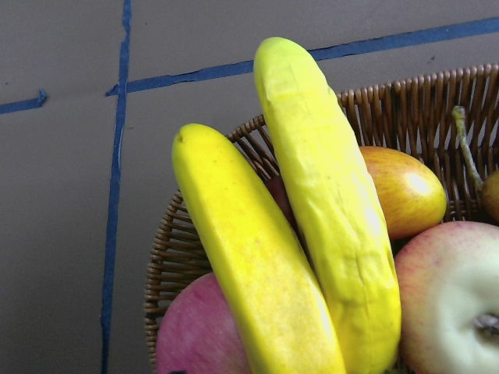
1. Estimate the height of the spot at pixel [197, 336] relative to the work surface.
0.089 metres
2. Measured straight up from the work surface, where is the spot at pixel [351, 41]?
0.000 metres
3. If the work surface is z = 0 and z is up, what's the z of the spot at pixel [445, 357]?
0.080 metres
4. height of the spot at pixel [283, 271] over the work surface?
0.103 metres
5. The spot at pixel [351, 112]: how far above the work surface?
0.041 metres
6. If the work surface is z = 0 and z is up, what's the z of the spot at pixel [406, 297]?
0.076 metres
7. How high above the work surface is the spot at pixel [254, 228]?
0.101 metres
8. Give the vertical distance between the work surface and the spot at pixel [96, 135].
0.000 metres
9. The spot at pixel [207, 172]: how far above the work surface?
0.094 metres
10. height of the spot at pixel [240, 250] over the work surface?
0.105 metres
